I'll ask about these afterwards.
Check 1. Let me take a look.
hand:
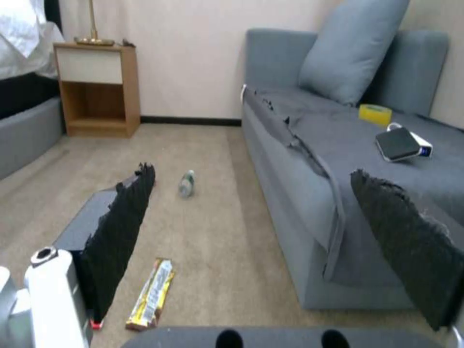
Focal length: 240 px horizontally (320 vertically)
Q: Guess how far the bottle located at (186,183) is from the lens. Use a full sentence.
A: Along the camera's viewing axis, the bottle located at (186,183) is 1.052 meters out.
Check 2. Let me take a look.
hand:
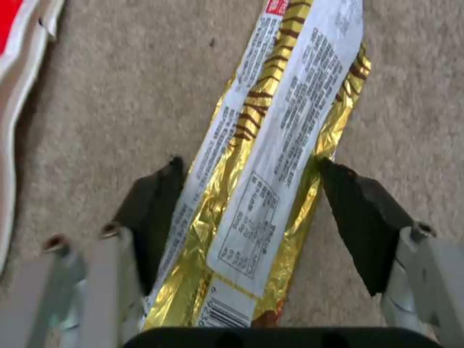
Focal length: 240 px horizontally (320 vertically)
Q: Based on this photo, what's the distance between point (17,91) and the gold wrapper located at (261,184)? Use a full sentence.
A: The distance separating point (17,91) and the gold wrapper located at (261,184) is roughly 0.130 meters.
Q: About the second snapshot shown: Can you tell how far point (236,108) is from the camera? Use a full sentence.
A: In camera coordinates, point (236,108) has a depth of 0.117 meters.
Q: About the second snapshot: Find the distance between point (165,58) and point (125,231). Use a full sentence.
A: Point (125,231) lies at a distance from point (165,58) of about 0.086 meters.
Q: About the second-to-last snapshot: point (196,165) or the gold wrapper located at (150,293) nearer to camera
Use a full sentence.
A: Of point (196,165) and the gold wrapper located at (150,293), the camera is closer to the gold wrapper located at (150,293).
